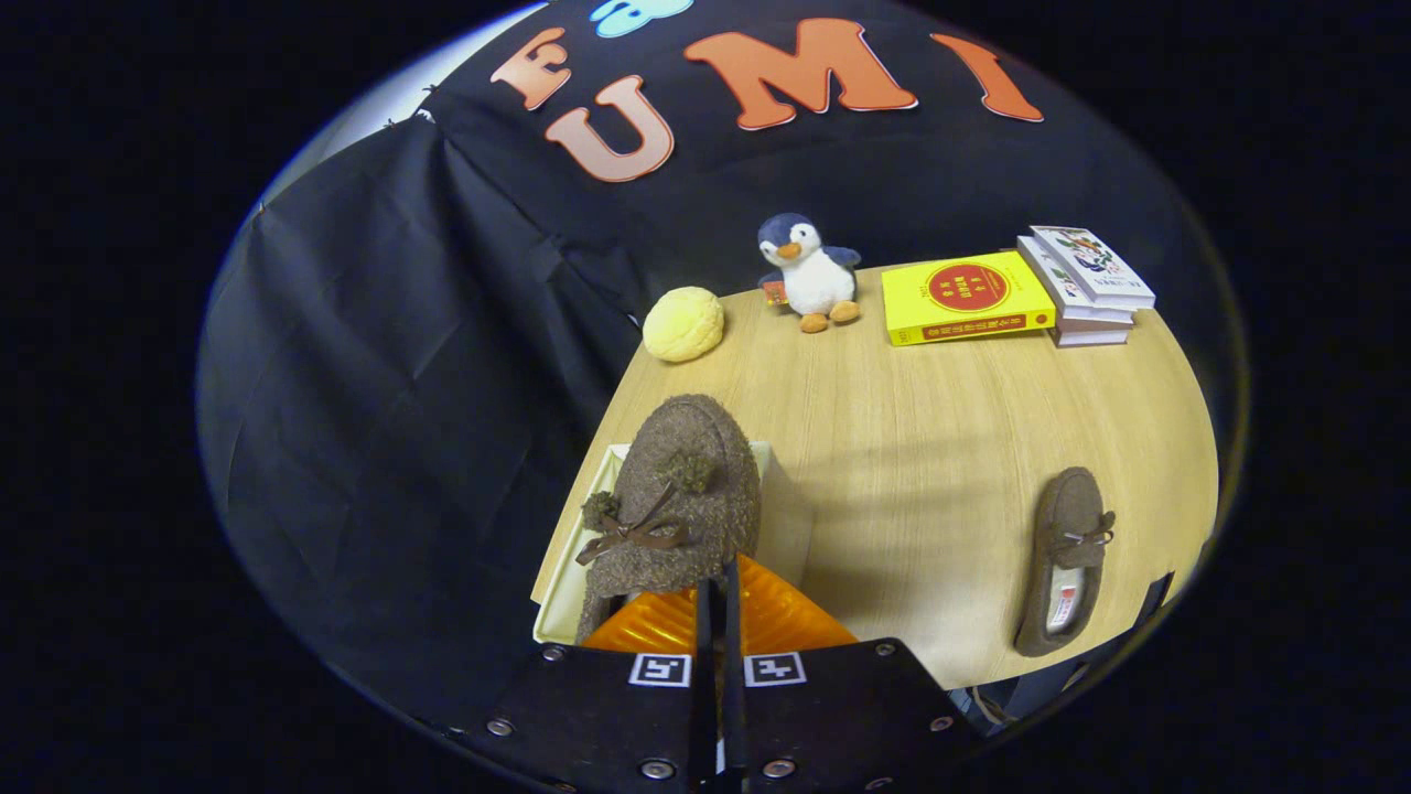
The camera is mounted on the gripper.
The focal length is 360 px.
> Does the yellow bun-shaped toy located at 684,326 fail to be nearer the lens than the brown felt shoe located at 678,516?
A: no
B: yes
B
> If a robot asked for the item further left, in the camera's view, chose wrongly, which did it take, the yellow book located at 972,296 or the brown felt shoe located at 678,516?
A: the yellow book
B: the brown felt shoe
A
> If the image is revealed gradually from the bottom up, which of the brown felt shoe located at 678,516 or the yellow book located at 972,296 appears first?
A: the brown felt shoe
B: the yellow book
A
